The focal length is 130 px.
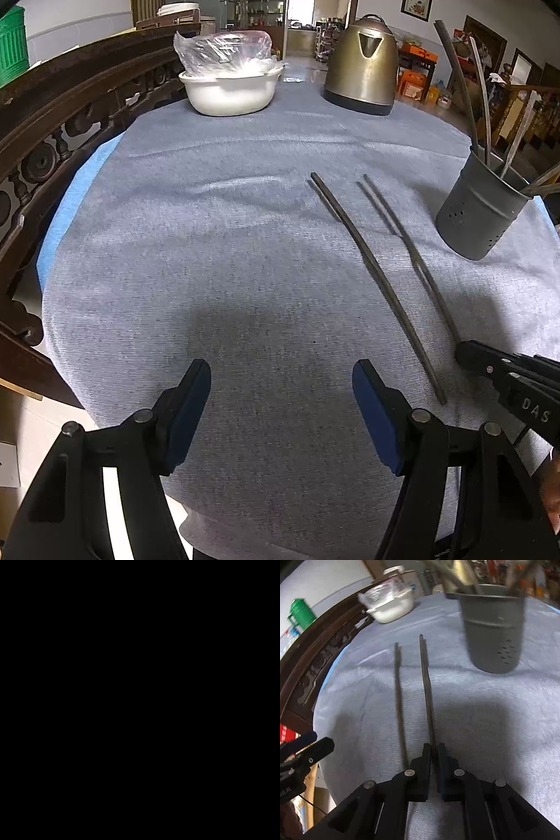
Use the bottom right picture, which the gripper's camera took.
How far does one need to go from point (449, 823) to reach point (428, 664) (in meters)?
0.199

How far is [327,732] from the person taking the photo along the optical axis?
0.215 m

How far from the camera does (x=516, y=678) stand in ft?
0.410

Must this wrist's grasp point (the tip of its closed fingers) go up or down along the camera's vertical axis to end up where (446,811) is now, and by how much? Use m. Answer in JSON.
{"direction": "down", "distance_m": 0.052}

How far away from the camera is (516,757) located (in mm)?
87

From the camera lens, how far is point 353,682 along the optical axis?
0.262 m

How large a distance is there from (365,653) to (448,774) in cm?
34.4

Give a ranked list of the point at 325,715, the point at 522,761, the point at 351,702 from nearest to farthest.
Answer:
the point at 522,761 < the point at 351,702 < the point at 325,715

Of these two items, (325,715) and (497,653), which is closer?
(497,653)

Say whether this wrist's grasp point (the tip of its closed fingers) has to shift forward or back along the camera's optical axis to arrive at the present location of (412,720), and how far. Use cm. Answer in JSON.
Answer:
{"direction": "forward", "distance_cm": 2.6}

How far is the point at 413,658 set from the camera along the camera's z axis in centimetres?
21.5

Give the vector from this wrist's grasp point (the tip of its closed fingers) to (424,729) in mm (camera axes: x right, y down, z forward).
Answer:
(-9, -17, 14)

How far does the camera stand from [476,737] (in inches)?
4.47

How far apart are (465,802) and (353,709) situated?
0.216 metres

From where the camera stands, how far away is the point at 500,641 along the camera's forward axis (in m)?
0.102

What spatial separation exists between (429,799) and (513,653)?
0.171 metres

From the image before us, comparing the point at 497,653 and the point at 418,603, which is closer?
the point at 497,653

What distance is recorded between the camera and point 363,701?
20.8 centimetres

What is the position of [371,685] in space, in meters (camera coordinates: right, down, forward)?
(-0.085, -0.026, 0.222)

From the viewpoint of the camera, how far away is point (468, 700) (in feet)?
0.449

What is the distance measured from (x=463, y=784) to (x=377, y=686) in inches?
7.58

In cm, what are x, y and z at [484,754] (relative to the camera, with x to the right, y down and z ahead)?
(5.8, 4.9, 10.2)

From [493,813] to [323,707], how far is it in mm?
369

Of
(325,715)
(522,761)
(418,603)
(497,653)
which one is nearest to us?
(522,761)

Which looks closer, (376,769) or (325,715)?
(376,769)

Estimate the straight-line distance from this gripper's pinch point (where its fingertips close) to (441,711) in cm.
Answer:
4.1

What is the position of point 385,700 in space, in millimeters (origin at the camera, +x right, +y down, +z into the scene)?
(-49, -1, 187)
